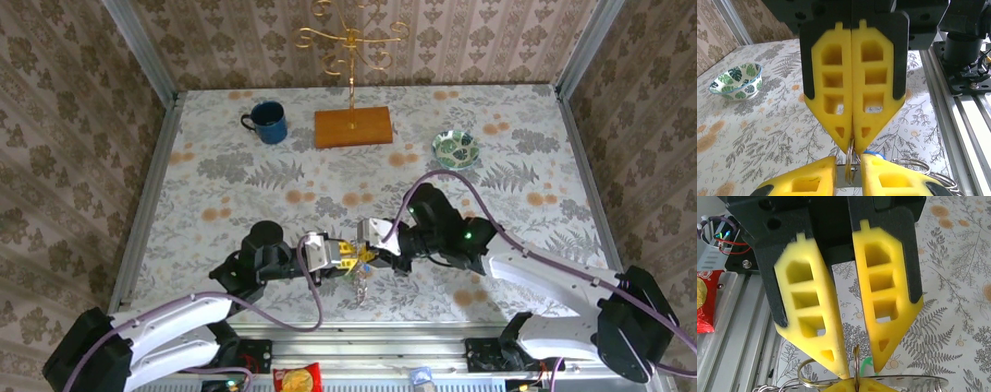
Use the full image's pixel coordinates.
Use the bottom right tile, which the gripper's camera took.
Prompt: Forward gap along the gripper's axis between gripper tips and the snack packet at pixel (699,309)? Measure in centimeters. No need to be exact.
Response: Estimated 16 cm.

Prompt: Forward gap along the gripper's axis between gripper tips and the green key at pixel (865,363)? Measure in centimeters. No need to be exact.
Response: Estimated 13 cm.

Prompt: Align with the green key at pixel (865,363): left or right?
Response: It's right for the green key at pixel (865,363).

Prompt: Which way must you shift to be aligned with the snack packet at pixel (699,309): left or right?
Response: Left!

